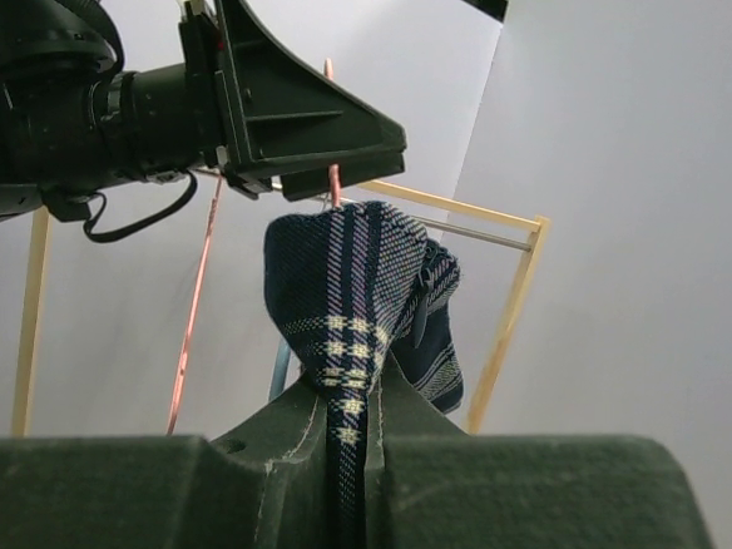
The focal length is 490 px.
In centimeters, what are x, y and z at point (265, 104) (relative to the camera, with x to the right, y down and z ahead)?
(-5.0, -8.4, 24.5)

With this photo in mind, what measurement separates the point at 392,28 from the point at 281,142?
26.27 inches

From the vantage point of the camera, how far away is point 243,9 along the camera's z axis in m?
0.235

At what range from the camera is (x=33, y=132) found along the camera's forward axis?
260mm

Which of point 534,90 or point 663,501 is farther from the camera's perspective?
point 534,90

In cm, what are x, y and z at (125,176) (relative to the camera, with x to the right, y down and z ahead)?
(-13.3, -5.5, 27.6)

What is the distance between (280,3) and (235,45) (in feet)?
1.831

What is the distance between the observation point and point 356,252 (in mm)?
105

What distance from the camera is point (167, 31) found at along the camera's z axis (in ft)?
2.117

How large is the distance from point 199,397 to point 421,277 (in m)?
0.770

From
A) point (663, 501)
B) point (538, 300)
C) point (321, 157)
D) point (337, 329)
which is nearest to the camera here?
point (663, 501)

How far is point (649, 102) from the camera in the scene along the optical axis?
26.37 inches

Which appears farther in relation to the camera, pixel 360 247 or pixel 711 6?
pixel 711 6

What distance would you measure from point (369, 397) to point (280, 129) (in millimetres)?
182

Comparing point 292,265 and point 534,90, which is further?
point 534,90

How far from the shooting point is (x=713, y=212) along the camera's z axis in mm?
591

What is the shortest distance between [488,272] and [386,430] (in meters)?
0.829

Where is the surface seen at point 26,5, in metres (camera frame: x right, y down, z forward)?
(-0.168, -0.133, 0.248)

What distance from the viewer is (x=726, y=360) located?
0.567 meters

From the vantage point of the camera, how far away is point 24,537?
0.031 metres

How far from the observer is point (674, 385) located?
0.611m

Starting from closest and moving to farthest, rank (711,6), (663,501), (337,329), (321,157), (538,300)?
(663,501) < (337,329) < (321,157) < (711,6) < (538,300)
